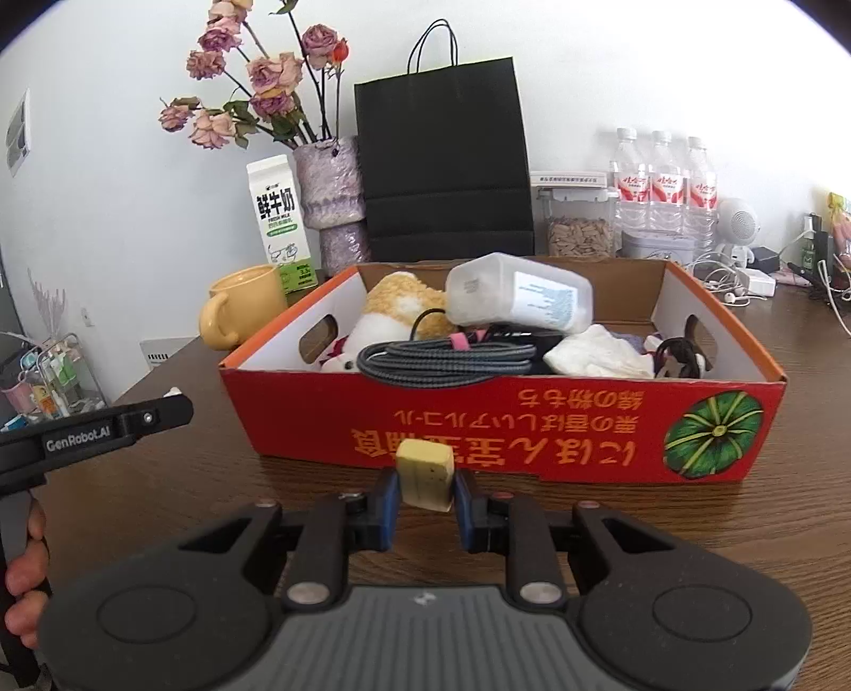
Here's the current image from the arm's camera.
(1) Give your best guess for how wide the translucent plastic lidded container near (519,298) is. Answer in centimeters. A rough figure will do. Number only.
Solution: 4
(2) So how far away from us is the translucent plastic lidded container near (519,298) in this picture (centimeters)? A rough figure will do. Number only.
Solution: 22
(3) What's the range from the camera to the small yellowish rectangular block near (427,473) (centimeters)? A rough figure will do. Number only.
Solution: 14
